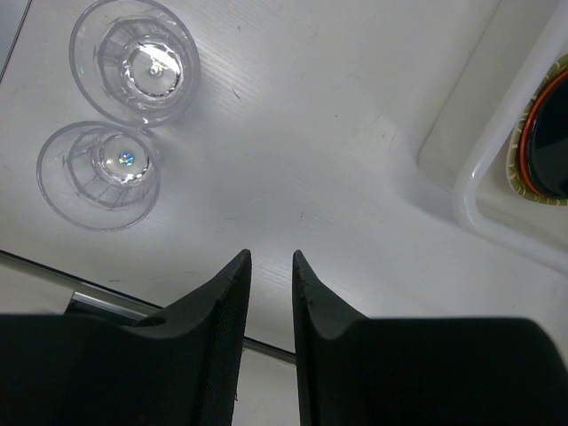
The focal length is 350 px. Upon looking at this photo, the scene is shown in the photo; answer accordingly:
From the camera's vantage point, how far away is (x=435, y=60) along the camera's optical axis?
36.4 cm

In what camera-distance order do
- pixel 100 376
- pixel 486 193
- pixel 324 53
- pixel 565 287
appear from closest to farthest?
pixel 100 376, pixel 324 53, pixel 486 193, pixel 565 287

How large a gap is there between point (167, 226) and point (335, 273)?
0.677ft

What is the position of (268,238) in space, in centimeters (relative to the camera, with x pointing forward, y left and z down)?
(39.5, 1.8, 2.5)

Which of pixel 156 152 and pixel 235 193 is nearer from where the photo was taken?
pixel 156 152

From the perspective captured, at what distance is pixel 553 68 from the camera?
1.164 feet

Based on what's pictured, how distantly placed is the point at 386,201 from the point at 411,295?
144 mm

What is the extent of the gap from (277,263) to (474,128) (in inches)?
9.56

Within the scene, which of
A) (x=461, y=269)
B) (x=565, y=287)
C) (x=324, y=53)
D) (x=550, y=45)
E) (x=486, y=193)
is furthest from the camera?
(x=565, y=287)

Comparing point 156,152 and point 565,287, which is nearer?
point 156,152

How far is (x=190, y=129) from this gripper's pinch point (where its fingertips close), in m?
0.230

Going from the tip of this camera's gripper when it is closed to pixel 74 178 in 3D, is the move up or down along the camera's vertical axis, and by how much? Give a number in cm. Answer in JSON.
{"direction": "up", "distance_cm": 4.8}

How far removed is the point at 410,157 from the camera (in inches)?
15.62

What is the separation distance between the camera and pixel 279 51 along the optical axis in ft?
1.083

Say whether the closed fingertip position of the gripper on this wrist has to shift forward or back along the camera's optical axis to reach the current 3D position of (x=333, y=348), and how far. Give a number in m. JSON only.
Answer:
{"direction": "back", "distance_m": 0.104}

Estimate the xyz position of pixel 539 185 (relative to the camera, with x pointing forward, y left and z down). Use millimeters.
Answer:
(396, -293, -35)

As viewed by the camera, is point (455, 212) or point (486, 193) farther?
point (486, 193)

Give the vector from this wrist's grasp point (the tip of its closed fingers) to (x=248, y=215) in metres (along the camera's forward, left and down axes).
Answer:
(0.231, 0.032, -0.018)

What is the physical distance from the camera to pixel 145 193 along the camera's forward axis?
13.04 inches

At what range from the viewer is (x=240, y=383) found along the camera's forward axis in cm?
44.6

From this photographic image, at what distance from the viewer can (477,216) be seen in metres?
0.293

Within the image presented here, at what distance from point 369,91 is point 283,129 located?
0.099 m

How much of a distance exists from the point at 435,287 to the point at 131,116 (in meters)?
0.422

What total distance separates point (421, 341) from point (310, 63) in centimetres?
34.7

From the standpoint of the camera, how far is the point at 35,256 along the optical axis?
0.347 metres

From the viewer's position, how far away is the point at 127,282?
0.377 metres

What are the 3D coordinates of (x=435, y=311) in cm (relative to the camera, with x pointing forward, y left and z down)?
(48.6, -21.2, 13.3)
